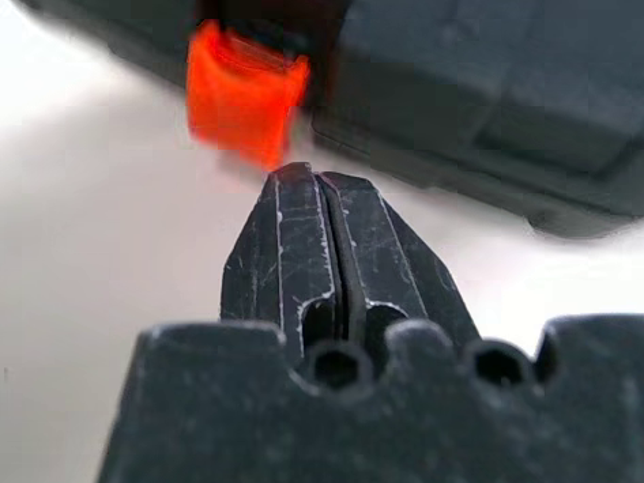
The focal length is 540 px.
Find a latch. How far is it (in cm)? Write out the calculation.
Position in the image: (244, 93)
Endpoints: (186, 72), (293, 117)
Apparent span = sqrt((293 - 186)**2 + (117 - 72)**2) = 116 px
Physical span ~ 2.9 cm
Distance from the camera = focal length * physical span / apparent span = 540 * 2.9 / 116 = 13.5 cm
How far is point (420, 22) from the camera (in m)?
0.115
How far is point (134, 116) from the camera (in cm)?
17.0
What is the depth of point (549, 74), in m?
0.114
